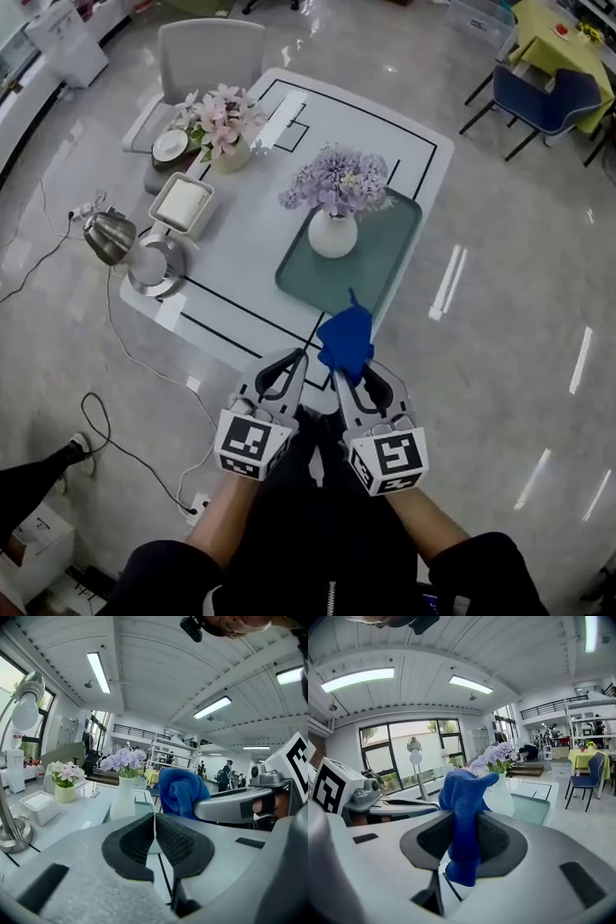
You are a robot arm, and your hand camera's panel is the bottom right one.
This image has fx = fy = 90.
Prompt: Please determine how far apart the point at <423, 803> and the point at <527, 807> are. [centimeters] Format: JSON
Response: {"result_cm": 44.6}

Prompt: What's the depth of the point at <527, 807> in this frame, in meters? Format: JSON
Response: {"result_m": 0.352}

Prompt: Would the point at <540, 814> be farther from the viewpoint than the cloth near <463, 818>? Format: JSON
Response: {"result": true}

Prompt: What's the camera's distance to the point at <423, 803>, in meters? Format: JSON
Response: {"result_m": 0.147}

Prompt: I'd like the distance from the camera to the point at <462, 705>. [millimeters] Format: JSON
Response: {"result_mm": 3067}

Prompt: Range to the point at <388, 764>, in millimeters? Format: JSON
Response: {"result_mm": 2412}

